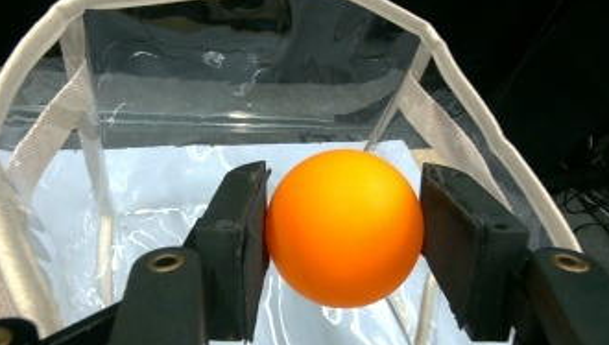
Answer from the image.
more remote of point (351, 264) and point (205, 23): point (205, 23)
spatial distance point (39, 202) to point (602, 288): 38.2 centimetres
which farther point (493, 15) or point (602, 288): point (493, 15)
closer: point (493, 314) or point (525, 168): point (493, 314)
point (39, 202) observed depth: 33.4 centimetres
